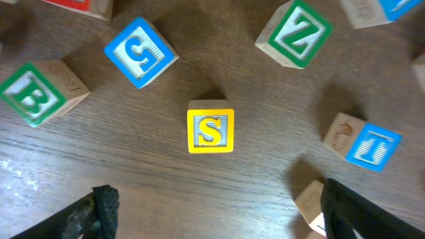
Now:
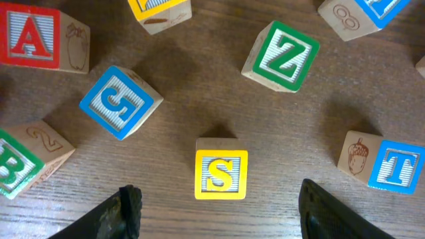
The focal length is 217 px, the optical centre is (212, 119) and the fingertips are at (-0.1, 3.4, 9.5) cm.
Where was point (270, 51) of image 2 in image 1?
[287, 27]
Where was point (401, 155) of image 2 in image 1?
[379, 138]
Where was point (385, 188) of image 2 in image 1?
[359, 164]
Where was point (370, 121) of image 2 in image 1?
[360, 106]
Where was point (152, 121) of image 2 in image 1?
[165, 76]
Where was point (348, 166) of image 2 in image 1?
[332, 142]
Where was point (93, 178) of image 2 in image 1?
[104, 122]
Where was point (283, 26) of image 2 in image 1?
[304, 4]
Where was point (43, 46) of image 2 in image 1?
out of view
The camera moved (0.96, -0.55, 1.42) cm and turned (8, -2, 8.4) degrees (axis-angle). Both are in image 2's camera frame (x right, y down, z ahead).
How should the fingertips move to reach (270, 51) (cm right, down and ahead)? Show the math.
Match in image 1: (287, 27)
Lens distortion: small
Without the rotation = (287, 27) rotated by (-8, 2, -8.4) degrees = (280, 50)
Parallax in x = 280 - 270 = 10 px
Pixels from centre = 280 - 212 = 68 px
Depth = (focal length * move right - pixels from centre * move ahead) / parallax = (217 * 0.96 - 68 * 1.42) / 10 = (208.32 - 96.56) / 10 = 111.76 / 10 = 11.2 cm
Right of the camera = (x - centre x) * depth / focal length = (270 - 212) * 11.2 / 217 = 3.0 cm
Down from the camera = (y - centre y) * depth / focal length = (51 - 119) * 11.2 / 217 = -3.5 cm
Offset = (right, down, depth) - fingertips = (3.0, -3.5, 11.2) - (-0.1, 3.4, 9.5) = (3.1, -6.9, 1.7) cm
If I closed now, would that point be between the fingertips? no
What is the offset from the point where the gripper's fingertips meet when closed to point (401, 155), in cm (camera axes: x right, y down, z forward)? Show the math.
Match in image 1: (379, 138)
Lens distortion: small
Without the rotation = (379, 138) rotated by (-8, 2, -8.4) degrees = (397, 143)
Parallax in y = 143 - 155 = -12 px
Pixels from centre = 143 - 119 = 24 px
Depth = (focal length * move down - pixels from centre * move ahead) / parallax = (217 * (-0.55) - 24 * 1.42) / (-12) = (-119.35 - 34.08) / (-12) = -153.43 / (-12) = 12.8 cm
Right of the camera ~ 11.3 cm
Down from the camera ~ 2.1 cm
Offset = (right, down, depth) - fingertips = (11.3, 2.1, 12.8) - (-0.1, 3.4, 9.5) = (11.4, -1.3, 3.3) cm
If I closed now, would that point be between the fingertips? no
